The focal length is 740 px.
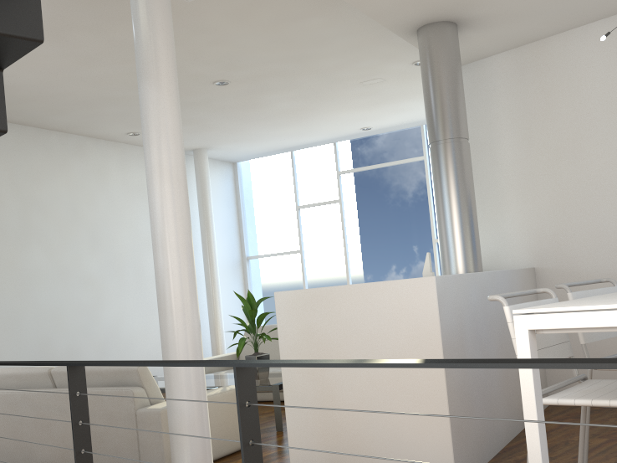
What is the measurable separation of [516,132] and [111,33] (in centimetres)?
249

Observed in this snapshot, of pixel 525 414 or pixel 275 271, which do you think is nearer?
pixel 525 414

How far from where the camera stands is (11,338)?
5737 millimetres

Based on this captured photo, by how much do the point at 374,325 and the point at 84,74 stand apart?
118 inches

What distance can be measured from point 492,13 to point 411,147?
12.3 ft

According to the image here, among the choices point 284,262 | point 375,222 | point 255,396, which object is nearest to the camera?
point 255,396

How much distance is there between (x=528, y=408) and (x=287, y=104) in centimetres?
464

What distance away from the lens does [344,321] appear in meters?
3.10

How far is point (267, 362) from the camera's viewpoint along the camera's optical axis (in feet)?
4.48

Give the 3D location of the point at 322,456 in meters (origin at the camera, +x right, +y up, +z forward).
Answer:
(0.06, -0.96, 3.13)

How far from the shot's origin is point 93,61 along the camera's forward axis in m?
4.75

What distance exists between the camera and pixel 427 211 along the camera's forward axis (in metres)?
7.61

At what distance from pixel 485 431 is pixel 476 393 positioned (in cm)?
19

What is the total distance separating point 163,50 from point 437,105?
1.76 m

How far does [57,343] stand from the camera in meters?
6.12

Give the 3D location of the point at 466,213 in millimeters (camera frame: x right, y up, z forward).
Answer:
(838, 97, 3942)

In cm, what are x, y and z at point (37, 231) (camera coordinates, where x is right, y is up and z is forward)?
(-222, 0, 610)

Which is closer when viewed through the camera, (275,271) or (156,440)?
(156,440)

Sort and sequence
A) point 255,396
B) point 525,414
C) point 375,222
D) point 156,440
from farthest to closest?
point 375,222, point 156,440, point 525,414, point 255,396

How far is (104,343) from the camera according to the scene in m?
6.57

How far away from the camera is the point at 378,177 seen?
7.88 m

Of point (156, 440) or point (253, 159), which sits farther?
point (253, 159)

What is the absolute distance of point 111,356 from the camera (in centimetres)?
663
